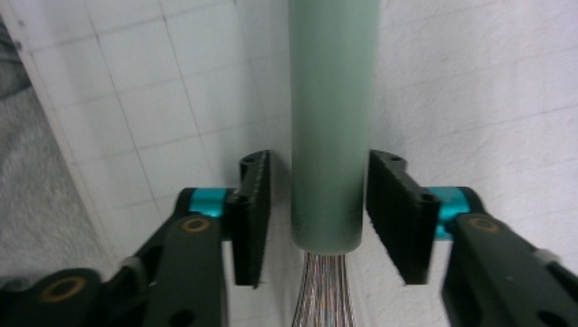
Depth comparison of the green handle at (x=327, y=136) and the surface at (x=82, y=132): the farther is the surface at (x=82, y=132).
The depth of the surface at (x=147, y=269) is 6.1 cm.
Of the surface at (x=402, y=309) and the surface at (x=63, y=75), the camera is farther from the surface at (x=402, y=309).
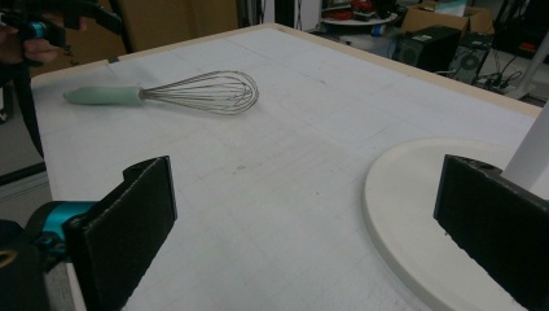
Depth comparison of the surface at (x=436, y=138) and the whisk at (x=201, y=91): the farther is the whisk at (x=201, y=91).
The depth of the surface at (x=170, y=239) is 22.4 cm.
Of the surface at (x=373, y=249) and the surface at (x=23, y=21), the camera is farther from the surface at (x=23, y=21).
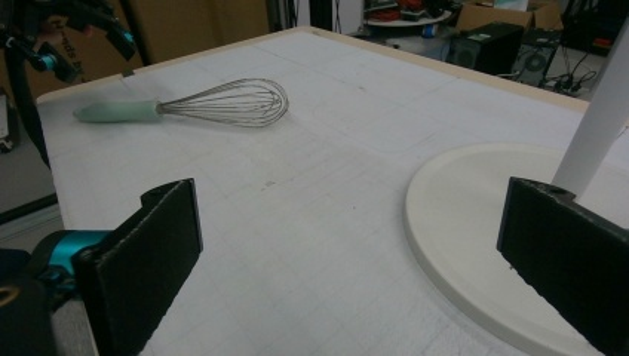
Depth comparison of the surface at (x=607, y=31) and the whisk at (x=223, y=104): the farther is the surface at (x=607, y=31).
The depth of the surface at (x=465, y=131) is 35.4 cm.
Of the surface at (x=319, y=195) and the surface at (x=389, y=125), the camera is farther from the surface at (x=389, y=125).
